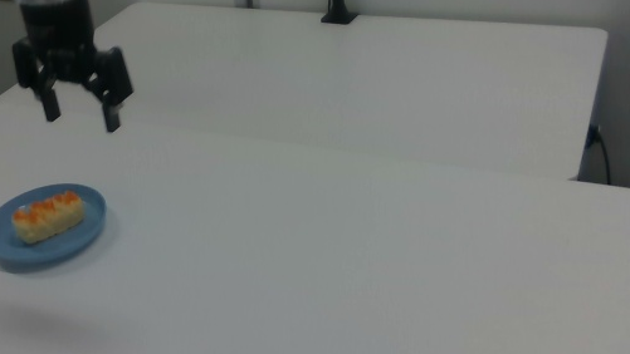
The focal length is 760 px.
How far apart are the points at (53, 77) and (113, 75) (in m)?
0.091
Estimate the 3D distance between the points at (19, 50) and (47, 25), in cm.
8.9
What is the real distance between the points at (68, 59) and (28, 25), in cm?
5.9
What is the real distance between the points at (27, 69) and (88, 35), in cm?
10.9
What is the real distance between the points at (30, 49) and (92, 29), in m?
0.090
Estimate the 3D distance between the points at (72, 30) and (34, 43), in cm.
4.8
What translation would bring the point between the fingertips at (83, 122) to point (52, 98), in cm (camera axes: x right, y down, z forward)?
-4.0, -3.0, 0.6
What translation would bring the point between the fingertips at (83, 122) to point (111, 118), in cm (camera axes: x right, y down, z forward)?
4.0, -0.2, -3.6
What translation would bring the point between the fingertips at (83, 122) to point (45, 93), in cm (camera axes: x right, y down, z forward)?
-4.6, -3.5, -0.4
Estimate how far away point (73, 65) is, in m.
0.877
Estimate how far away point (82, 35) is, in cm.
85.8
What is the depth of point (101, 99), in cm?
89.2
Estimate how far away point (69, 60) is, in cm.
87.8
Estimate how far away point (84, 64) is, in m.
0.876
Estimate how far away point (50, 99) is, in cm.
95.0
